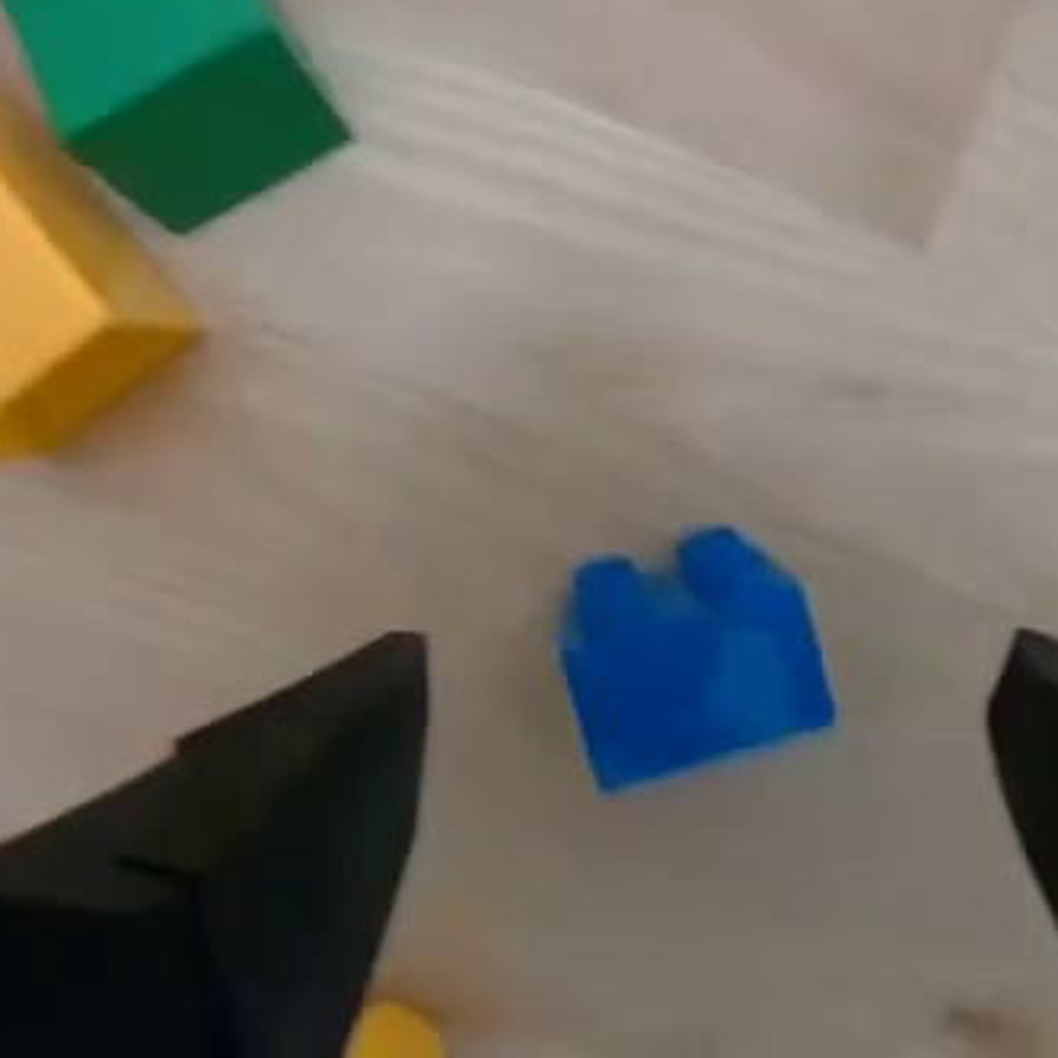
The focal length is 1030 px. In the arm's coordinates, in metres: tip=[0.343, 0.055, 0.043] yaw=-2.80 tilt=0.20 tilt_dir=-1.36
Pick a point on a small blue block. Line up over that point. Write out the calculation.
Small blue block: pixel (693, 667)
Where the gripper would land: (701, 616)
Offset right in the picture ≈ -0.001 m
Offset up in the picture ≈ -0.006 m
Picture right, in the arm's axes = (cos(yaw), sin(yaw)) = (cos(-2.80), sin(-2.80)) = (-0.942, -0.335)
Picture up, in the arm's axes = (-sin(yaw), cos(yaw)) = (0.335, -0.942)
Move = offset right * picture right + offset up * picture up = -0.001 * (-0.942, -0.335) + (-0.006) * (0.335, -0.942) = (-0.001, 0.006) m
New position = tip + move = (0.343, 0.055) + (-0.001, 0.006) = (0.342, 0.061) m
Length of the move = sqrt((-0.001)^2 + 0.006^2) = 0.006 m
Lined up before moving (within 0.02 m)? 0.006 < 0.02, so yes
